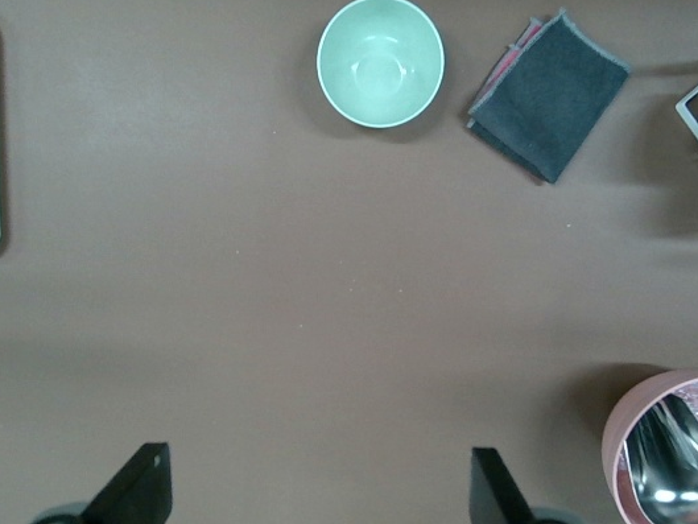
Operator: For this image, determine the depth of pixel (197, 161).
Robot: The photo places pixel (197, 161) at a depth of 55.7 cm.
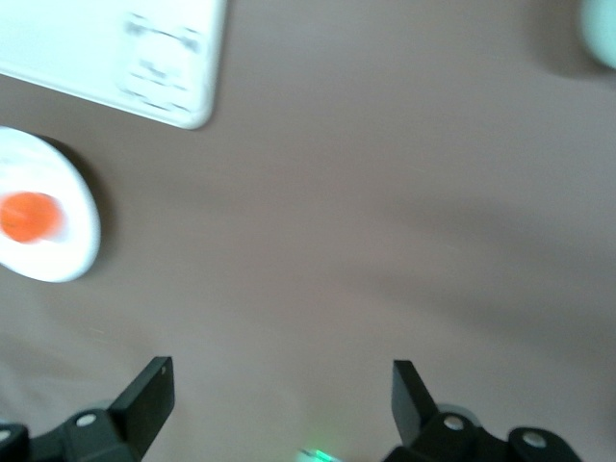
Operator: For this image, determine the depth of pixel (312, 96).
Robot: The photo places pixel (312, 96) at a depth of 43.1 cm.
